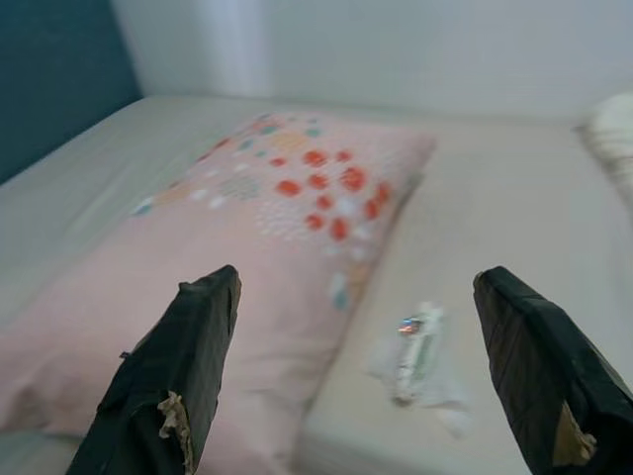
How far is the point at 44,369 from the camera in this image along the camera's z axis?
0.399 meters

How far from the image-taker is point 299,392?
387mm

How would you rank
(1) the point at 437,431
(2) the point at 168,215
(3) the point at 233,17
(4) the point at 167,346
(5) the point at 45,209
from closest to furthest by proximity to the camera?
1. (4) the point at 167,346
2. (1) the point at 437,431
3. (2) the point at 168,215
4. (5) the point at 45,209
5. (3) the point at 233,17

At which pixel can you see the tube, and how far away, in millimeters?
[415, 342], 486 millimeters

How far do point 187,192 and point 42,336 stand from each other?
225 millimetres

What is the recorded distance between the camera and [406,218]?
27.21 inches

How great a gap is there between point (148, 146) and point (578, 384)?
3.298ft

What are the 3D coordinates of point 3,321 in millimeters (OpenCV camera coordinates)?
(-456, 122, 580)

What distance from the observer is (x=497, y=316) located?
0.092 metres

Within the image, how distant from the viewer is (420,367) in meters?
0.461

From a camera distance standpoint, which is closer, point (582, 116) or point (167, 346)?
point (167, 346)

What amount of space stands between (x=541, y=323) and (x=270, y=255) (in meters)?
0.370

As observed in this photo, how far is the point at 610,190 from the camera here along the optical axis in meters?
0.726

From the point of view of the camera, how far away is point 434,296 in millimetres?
550

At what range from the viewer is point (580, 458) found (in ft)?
0.210

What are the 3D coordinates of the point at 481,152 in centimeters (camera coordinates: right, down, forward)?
(34.0, -17.4, 84.3)

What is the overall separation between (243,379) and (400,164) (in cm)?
41.0

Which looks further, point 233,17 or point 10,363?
point 233,17
